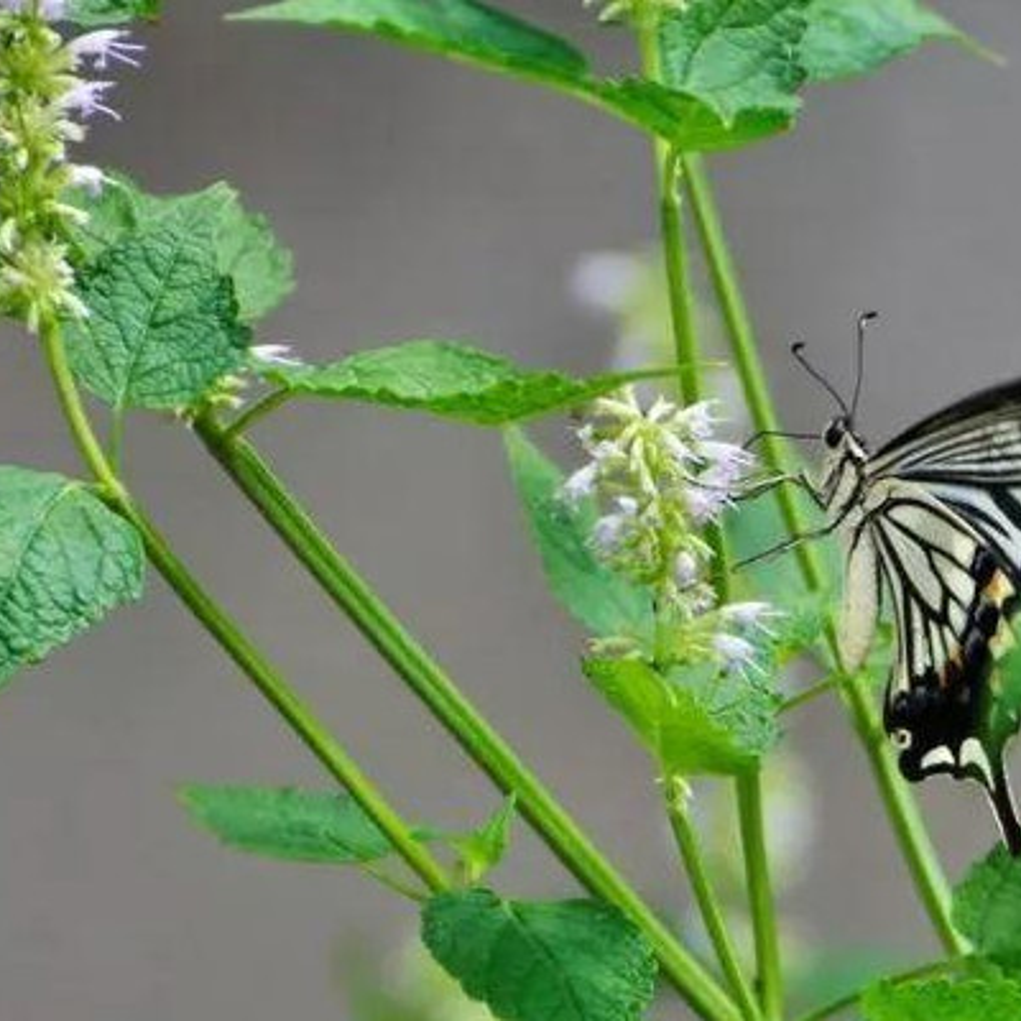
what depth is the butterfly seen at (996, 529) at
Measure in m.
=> 0.485
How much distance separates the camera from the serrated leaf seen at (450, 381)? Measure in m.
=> 0.401
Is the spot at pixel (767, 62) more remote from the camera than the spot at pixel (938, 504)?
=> No
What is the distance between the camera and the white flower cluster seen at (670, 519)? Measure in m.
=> 0.403
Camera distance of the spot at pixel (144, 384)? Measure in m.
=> 0.407
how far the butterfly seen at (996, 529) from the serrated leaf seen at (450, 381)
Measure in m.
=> 0.105
